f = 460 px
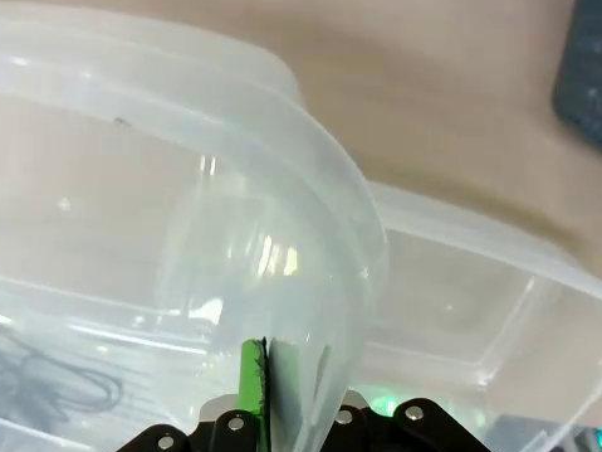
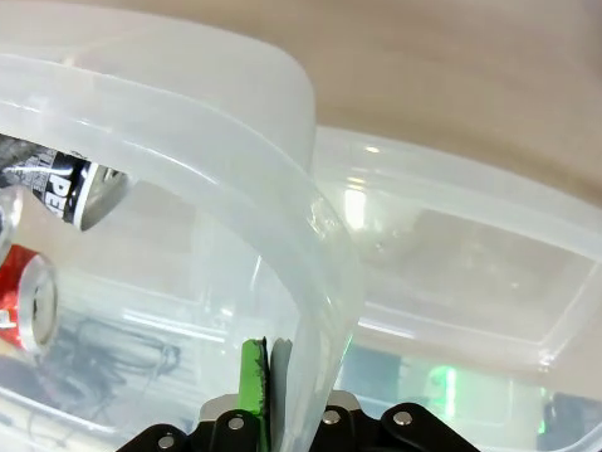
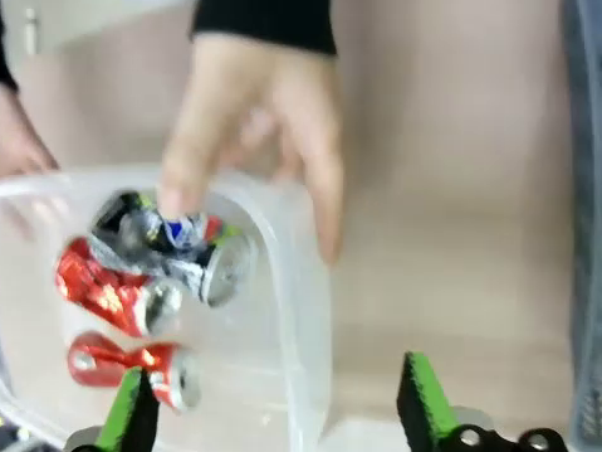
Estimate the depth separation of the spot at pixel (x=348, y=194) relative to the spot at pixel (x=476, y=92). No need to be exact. 2 inches.
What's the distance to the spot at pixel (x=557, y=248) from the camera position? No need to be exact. 13 inches.
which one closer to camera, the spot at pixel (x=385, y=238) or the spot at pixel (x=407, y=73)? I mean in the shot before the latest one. The spot at pixel (x=407, y=73).
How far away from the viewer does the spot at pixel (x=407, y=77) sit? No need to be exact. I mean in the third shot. 13 inches.
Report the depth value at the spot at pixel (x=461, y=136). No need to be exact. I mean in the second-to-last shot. 11 inches.
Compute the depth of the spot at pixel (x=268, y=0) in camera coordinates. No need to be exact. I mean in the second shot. 10 inches.
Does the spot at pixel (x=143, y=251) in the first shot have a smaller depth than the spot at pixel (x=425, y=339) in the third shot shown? Yes.
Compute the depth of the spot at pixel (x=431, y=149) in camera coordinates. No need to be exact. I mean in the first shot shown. 12 inches.
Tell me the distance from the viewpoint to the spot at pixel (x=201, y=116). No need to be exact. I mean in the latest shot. 8 inches.
